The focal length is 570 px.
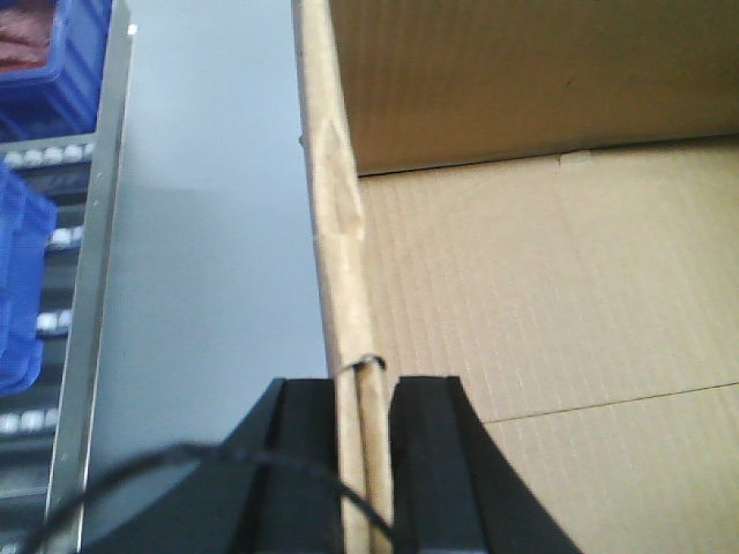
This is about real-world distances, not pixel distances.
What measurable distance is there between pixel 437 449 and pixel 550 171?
290mm

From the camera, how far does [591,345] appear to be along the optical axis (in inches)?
12.04

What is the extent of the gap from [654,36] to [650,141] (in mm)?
99

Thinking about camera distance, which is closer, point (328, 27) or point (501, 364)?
point (328, 27)

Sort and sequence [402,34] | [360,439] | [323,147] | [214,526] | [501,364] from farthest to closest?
[501,364]
[402,34]
[323,147]
[360,439]
[214,526]

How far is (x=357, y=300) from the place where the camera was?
0.105 m

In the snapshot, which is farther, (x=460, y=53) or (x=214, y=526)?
(x=460, y=53)

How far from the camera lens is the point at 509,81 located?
0.285 m

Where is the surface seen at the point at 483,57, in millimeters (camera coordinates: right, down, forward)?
(59, -91, 266)

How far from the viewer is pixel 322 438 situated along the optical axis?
9.4 cm

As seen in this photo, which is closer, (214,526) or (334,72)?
(214,526)

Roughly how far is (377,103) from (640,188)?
17.1 cm

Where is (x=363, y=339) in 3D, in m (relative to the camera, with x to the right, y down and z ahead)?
(0.001, 0.015, 0.101)

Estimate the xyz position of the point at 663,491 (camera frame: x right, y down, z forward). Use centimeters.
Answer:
(14.9, 11.5, 27.9)

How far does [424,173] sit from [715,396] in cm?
19.4

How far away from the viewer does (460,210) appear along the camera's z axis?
33.1cm

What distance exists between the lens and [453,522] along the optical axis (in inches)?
2.83

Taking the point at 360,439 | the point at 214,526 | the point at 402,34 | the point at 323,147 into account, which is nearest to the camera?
the point at 214,526

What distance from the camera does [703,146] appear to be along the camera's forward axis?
353mm

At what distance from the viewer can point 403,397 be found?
99 millimetres

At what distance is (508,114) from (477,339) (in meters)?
0.122

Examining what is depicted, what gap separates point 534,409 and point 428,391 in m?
0.214

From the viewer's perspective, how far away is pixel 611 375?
300mm
